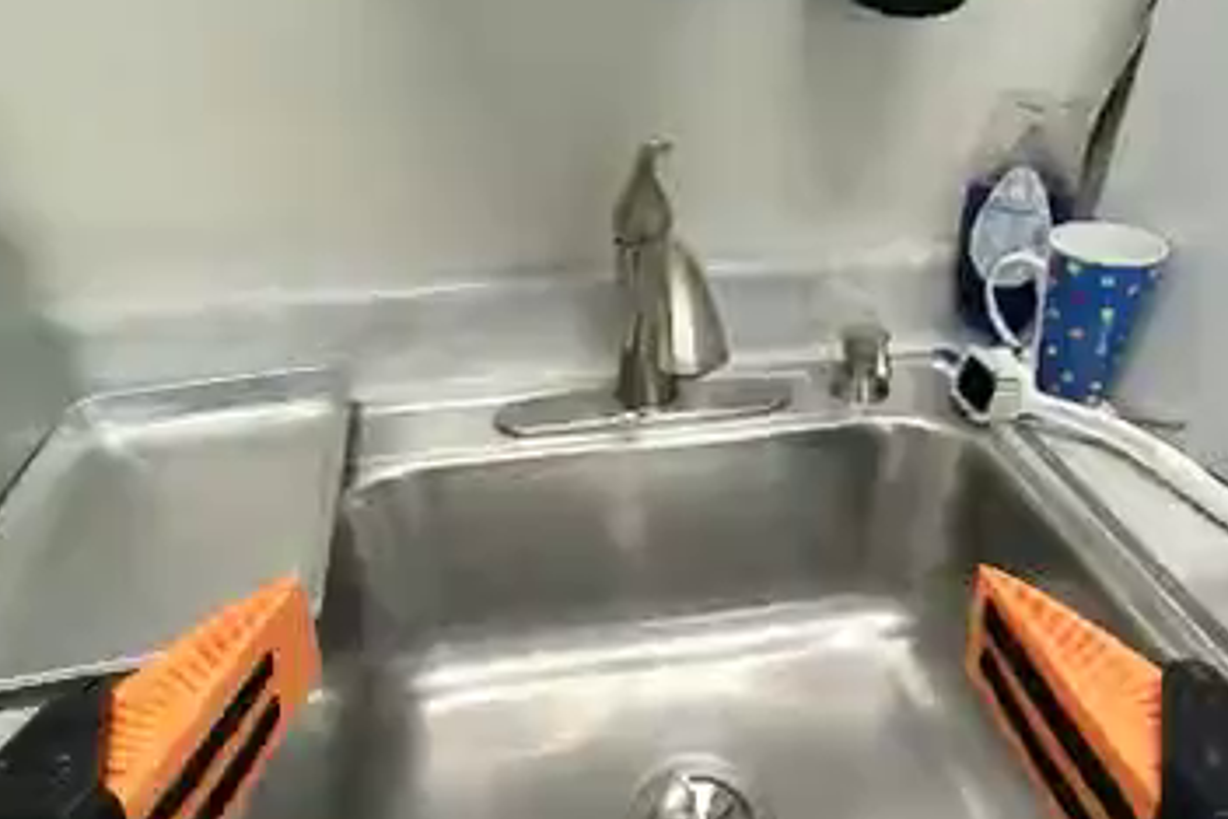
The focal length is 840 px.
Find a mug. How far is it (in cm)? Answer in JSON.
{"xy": [1103, 264], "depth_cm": 64.0}
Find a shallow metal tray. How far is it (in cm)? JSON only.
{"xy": [169, 498], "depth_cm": 63.0}
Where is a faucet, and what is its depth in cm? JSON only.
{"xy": [676, 334], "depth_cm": 46.3}
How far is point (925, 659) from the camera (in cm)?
73.4
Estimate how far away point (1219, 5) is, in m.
0.60
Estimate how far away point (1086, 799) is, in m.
0.14
